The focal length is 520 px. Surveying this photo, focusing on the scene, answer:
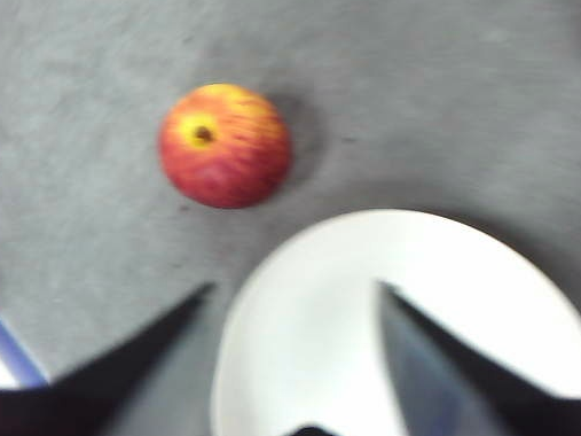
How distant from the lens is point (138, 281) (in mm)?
353

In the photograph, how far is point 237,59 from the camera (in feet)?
1.143

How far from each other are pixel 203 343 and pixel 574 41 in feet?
0.893

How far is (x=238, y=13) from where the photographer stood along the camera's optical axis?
1.159 feet

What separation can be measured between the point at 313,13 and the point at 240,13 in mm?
54

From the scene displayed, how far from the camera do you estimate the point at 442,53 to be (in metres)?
0.302

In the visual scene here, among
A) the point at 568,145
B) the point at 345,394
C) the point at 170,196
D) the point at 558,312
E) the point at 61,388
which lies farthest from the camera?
the point at 170,196

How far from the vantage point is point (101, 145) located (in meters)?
0.378

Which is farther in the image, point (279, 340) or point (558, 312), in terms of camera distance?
point (279, 340)

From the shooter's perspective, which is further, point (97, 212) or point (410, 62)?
point (97, 212)

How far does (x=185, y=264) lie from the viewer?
13.51 inches

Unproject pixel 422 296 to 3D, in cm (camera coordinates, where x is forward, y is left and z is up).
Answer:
(29.0, -7.4, -4.4)

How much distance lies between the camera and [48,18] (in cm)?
41.2

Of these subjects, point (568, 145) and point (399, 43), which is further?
point (399, 43)

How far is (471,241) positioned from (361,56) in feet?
0.440

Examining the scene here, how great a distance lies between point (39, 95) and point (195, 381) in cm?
36.9

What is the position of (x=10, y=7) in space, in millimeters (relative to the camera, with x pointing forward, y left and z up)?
(428, 231, 174)

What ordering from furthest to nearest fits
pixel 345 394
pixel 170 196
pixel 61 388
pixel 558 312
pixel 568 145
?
pixel 170 196 > pixel 345 394 > pixel 568 145 > pixel 558 312 > pixel 61 388

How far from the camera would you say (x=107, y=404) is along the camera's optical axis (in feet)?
0.222

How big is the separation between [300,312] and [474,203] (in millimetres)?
120

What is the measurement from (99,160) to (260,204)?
0.132 m

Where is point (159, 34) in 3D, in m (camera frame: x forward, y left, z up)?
(0.373, 0.095, 0.133)

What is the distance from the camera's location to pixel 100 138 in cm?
37.9
